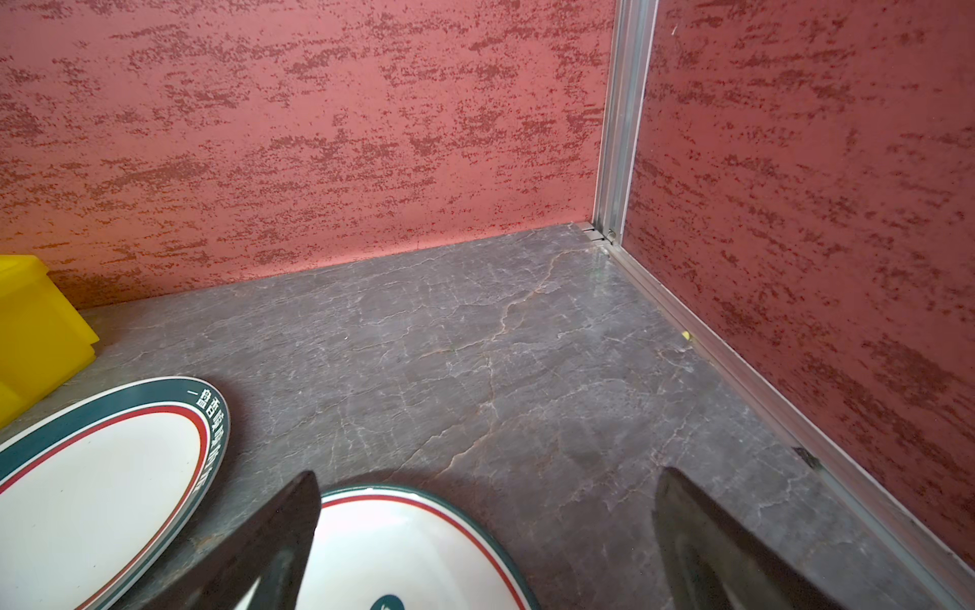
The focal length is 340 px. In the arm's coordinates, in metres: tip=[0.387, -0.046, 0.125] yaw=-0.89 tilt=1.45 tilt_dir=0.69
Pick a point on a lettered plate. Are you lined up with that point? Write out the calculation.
Lettered plate: at (106, 473)
Going straight down, the gripper lands: below the image
Offset right in the image: about -0.264 m
Offset up in the image: about 0.082 m
Image right, in the arm's axes = (cos(yaw), sin(yaw)) = (cos(-0.89), sin(-0.89)) = (0.629, -0.777)
Image up, in the arm's axes = (-sin(yaw), cos(yaw)) = (0.777, 0.629)
Move = offset right * image right + offset up * image up = -0.264 * (0.629, -0.777) + 0.082 * (0.777, 0.629) = (-0.102, 0.257) m
Goal = tip + move = (0.387, -0.046) + (-0.102, 0.257) = (0.285, 0.211) m
Length of the move = sqrt((-0.102)^2 + 0.257^2) = 0.277 m
Lined up (within 0.02 m)? 0.277 >= 0.02, so no
